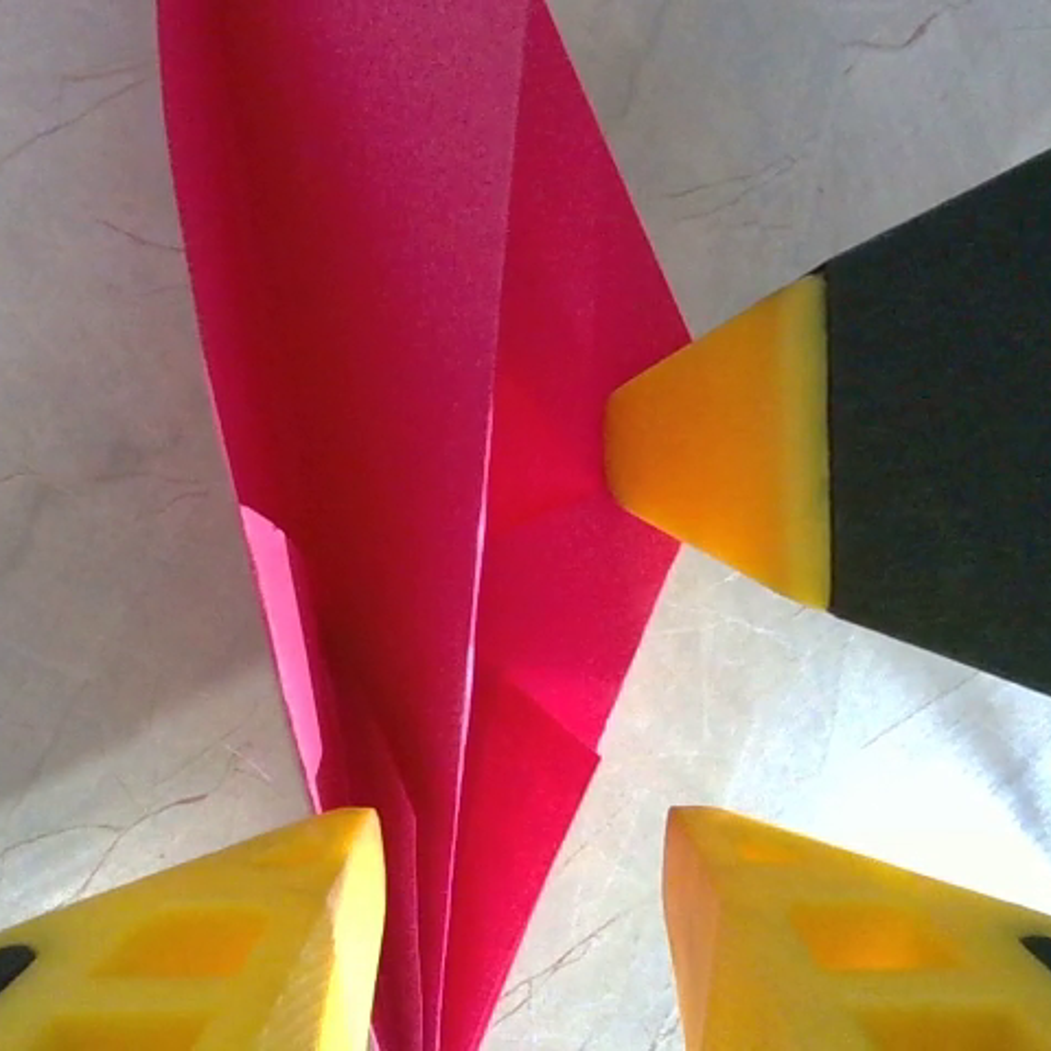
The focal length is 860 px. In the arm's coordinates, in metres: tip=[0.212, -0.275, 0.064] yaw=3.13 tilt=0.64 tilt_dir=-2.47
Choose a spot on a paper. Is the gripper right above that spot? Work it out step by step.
Paper: pixel (375, 241)
Where the gripper would land: (444, 795)
Offset right in the picture ≈ -0.006 m
Offset up in the picture ≈ 0.070 m
Picture right, in the arm's axes = (cos(yaw), sin(yaw)) = (cos(3.13), sin(3.13)) = (-1.000, 0.012)
Picture up, in the arm's axes = (-sin(yaw), cos(yaw)) = (-0.012, -1.000)
Move = offset right × picture right + offset up × picture up = -0.006 × (-1.000, 0.012) + 0.070 × (-0.012, -1.000) = (0.005, -0.070) m
Goal = tip + move = (0.212, -0.275) + (0.005, -0.070) = (0.217, -0.345) m
Length of the move = √(0.005² + (-0.070)²) = 0.070 m
Lined up (within 0.02 m)? 0.070 ≥ 0.02, so no
